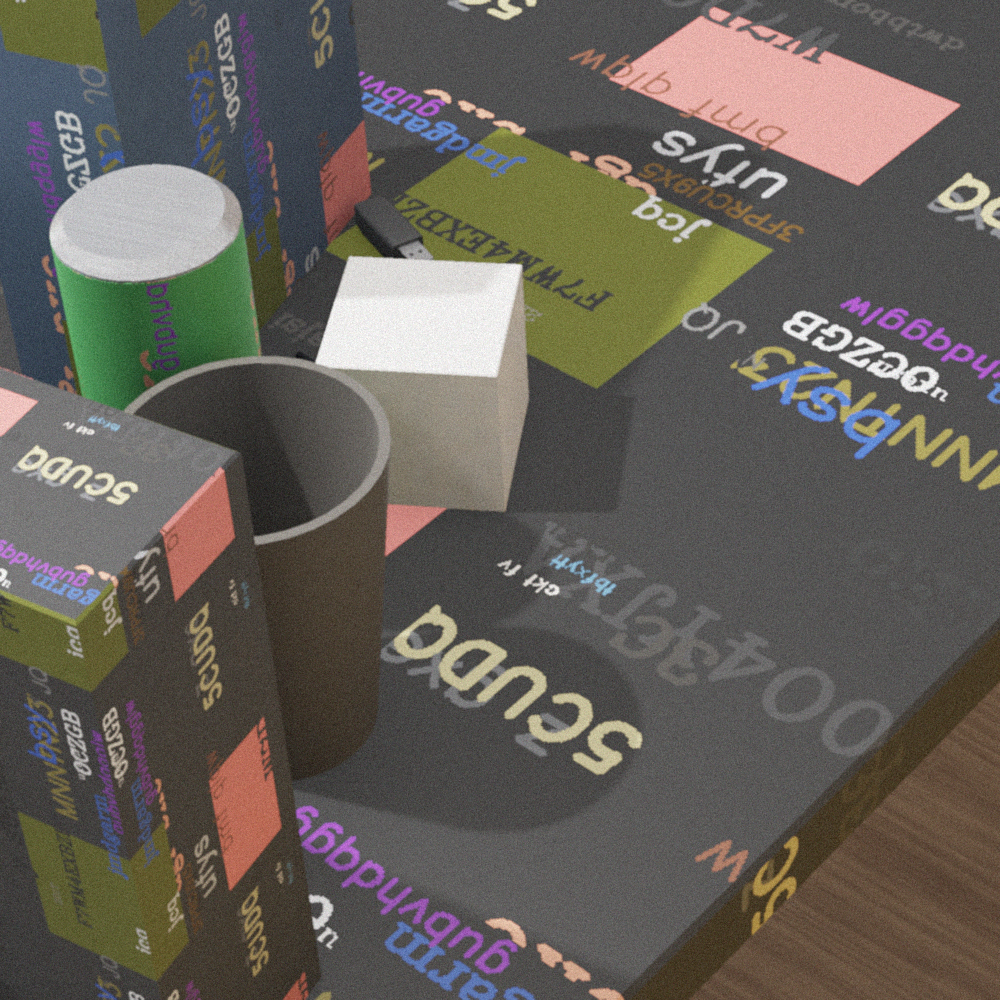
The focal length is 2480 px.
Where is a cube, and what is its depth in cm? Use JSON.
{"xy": [438, 372], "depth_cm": 75.0}
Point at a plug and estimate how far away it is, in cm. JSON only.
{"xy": [389, 230], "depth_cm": 88.2}
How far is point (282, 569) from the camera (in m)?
0.637
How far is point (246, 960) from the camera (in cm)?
60.9
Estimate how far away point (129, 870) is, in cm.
54.5
